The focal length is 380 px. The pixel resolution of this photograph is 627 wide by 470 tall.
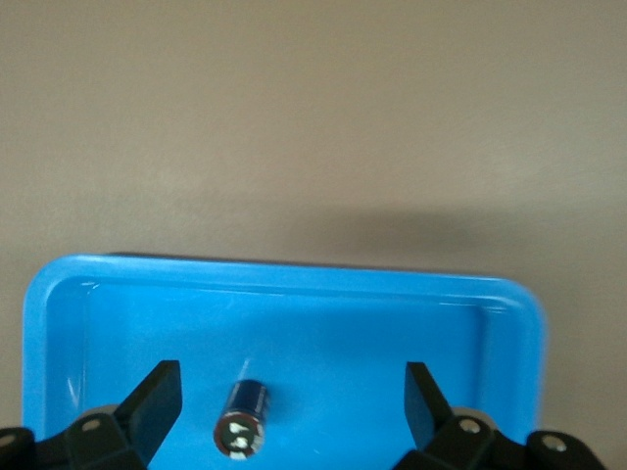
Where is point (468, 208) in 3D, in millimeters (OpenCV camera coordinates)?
(109, -22, 271)

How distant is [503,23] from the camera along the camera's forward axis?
0.264 meters

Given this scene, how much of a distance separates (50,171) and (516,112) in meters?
0.330

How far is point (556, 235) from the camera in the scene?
0.898ft

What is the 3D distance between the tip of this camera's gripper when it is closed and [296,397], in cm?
12.1

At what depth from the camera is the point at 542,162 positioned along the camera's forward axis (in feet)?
0.886

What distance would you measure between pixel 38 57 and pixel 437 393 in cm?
31.6

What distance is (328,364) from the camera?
0.893 ft

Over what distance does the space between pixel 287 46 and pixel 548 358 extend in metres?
0.294

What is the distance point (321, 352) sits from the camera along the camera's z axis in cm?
27.1

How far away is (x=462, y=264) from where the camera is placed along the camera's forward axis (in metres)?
0.273

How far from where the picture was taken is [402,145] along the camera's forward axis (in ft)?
0.875

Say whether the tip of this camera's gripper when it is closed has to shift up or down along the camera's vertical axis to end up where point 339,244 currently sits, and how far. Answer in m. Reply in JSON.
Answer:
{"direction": "up", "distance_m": 0.059}

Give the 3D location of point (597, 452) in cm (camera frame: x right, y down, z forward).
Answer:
(21.1, 16.1, 28.5)

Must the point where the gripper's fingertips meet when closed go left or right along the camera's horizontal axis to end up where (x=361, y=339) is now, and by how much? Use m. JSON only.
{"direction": "right", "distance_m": 0.042}

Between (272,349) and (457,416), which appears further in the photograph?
(272,349)

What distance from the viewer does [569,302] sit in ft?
0.909

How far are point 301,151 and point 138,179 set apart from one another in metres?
0.115

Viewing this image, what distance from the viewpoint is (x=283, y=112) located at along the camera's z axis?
26.3 cm

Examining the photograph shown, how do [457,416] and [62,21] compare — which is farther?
[62,21]

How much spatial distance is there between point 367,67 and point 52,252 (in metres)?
0.256

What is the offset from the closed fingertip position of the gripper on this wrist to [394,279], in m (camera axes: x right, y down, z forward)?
(0.059, -0.037, 0.076)

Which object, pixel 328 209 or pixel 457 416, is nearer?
pixel 457 416

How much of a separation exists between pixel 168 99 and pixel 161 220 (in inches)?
3.31

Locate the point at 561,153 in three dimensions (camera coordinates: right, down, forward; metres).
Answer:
(0.176, -0.062, 0.270)
